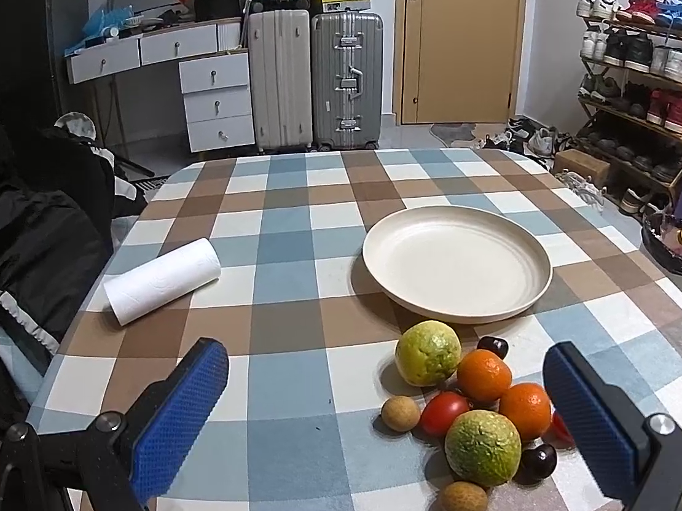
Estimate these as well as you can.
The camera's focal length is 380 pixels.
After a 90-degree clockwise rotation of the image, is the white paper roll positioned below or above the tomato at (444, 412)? above
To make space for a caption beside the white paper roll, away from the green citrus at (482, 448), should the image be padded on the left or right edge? left
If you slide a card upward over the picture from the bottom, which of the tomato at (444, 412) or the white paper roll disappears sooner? the tomato
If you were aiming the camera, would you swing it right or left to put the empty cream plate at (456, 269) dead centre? right
